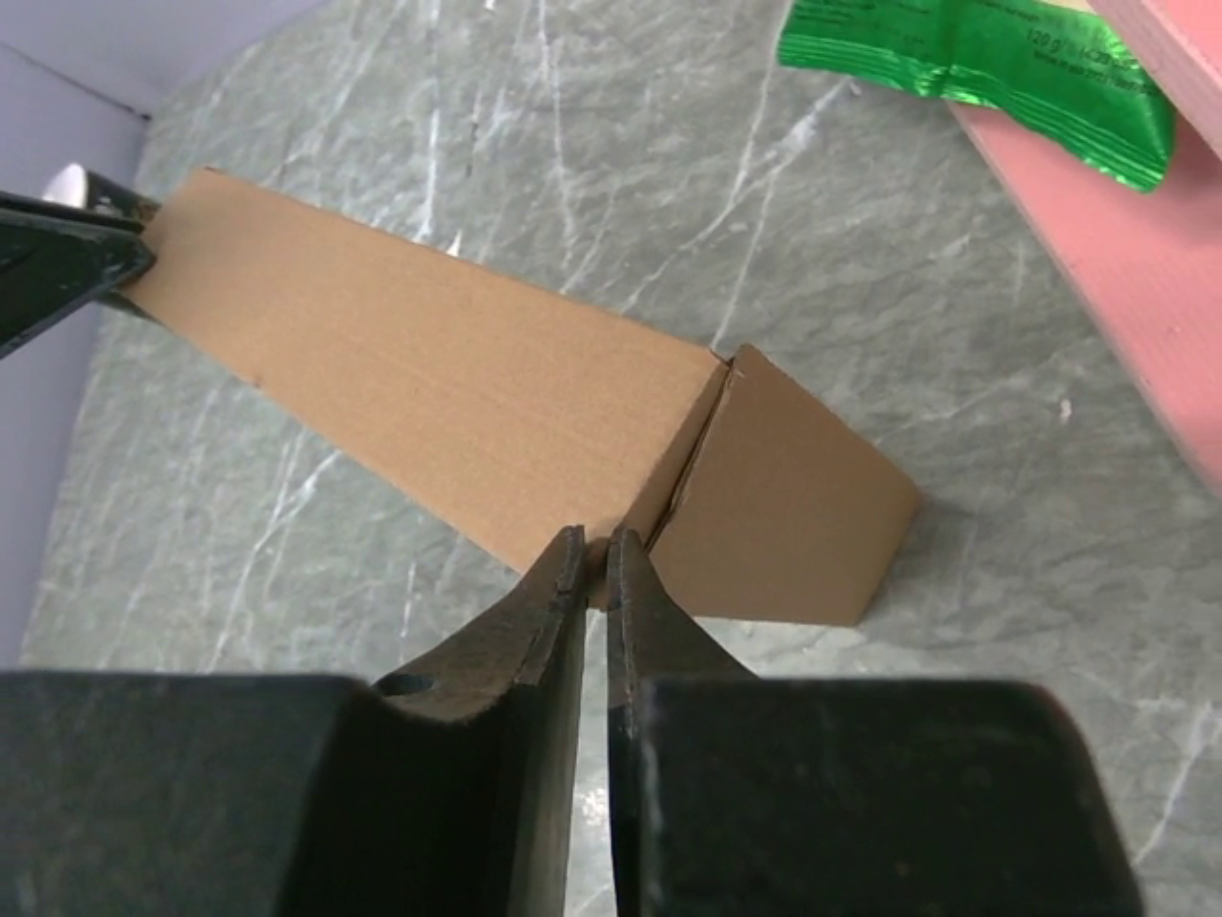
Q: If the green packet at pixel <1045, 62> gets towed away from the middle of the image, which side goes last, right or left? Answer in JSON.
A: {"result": "left"}
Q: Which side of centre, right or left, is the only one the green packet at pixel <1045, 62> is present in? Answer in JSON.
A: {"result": "right"}
